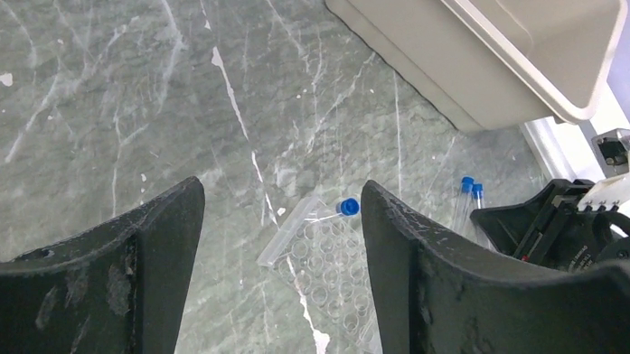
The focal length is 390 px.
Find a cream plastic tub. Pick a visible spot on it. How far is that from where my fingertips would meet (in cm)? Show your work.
Where the fingertips would meet: at (281, 185), depth ~ 14.9 cm
Cream plastic tub: at (502, 51), depth ~ 33.7 cm
Ahead = object depth - fingertip depth = 33.7 - 14.9 = 18.8 cm
Right of the fingertips ~ 18.4 cm
Down from the fingertips ~ -9.5 cm
Distance = sqrt(ahead**2 + right**2 + down**2) = sqrt(18.8**2 + 18.4**2 + (-9.5)**2) = 28.0 cm
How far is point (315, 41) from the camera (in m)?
0.440
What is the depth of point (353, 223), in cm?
40.0
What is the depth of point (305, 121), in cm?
41.0
